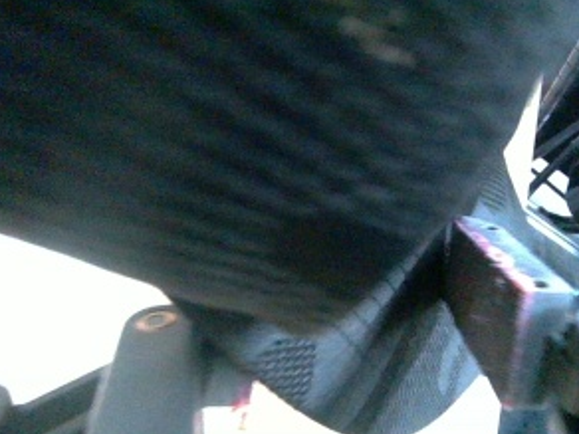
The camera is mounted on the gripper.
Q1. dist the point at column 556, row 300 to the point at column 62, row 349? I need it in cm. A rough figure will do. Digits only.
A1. 14

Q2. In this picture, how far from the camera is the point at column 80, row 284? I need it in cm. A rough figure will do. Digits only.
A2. 16

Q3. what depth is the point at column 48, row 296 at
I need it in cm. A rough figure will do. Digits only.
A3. 16

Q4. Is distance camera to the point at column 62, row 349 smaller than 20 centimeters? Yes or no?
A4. Yes

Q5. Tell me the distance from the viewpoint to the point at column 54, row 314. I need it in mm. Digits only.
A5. 154

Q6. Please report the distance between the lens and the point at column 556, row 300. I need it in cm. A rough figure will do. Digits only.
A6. 7

